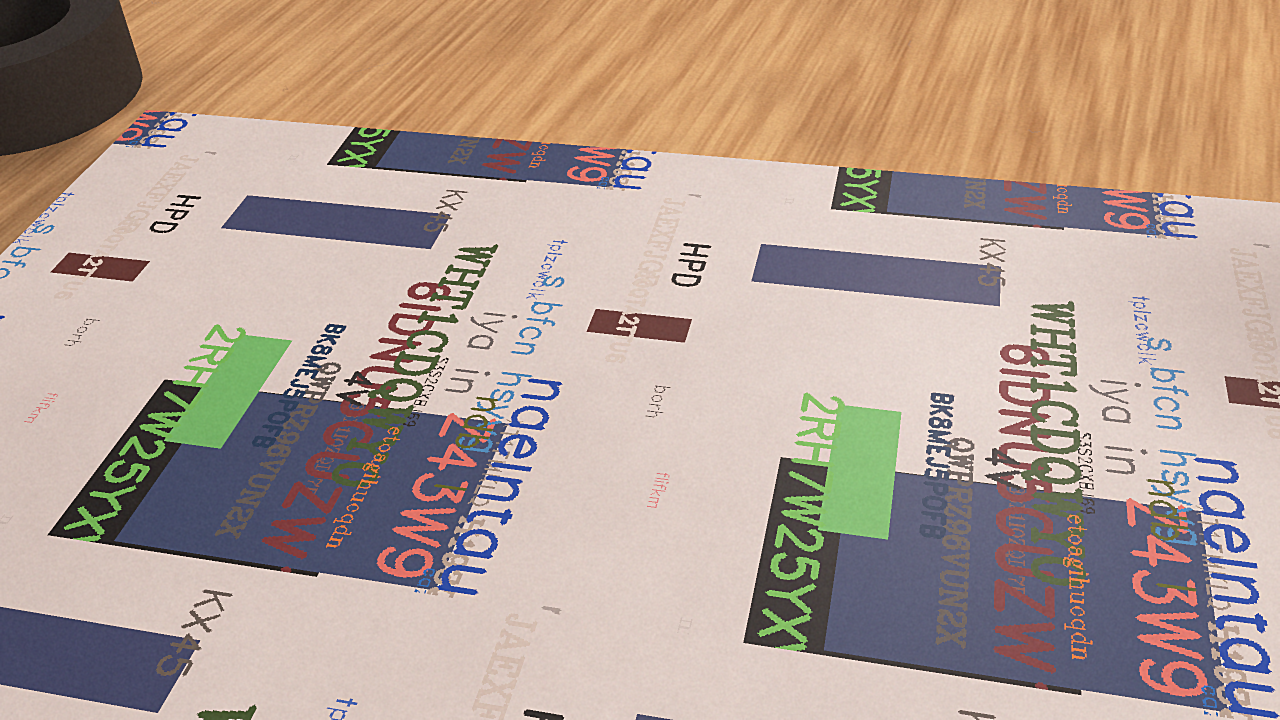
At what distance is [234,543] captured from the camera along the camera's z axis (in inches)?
6.79

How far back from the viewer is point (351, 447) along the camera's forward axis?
186 millimetres

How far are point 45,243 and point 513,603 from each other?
0.398ft

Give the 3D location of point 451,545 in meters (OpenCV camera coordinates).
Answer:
(-0.025, 0.024, 0.171)

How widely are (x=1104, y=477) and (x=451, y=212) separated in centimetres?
11.8

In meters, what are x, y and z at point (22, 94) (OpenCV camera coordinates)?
(-0.126, -0.054, 0.266)

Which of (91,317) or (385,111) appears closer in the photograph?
(91,317)

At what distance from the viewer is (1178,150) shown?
0.835 feet

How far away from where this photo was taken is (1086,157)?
0.254m

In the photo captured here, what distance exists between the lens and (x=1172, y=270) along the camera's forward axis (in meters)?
0.209

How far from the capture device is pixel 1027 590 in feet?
0.528

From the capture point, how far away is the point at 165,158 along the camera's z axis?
24.9 cm

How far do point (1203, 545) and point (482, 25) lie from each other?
208 mm

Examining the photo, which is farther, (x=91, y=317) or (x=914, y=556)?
(x=91, y=317)

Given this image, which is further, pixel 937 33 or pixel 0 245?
pixel 937 33

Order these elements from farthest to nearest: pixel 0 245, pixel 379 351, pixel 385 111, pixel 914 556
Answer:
pixel 385 111 > pixel 0 245 > pixel 379 351 > pixel 914 556

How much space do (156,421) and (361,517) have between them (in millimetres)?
39

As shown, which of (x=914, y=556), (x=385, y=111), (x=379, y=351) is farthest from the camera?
(x=385, y=111)

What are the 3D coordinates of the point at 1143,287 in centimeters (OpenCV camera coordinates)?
(8.0, -1.1, 20.6)

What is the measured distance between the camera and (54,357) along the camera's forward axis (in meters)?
0.204

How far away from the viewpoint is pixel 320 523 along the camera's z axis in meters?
0.175

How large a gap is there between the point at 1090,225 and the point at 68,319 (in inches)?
6.68

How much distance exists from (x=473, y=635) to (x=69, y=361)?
8.8cm
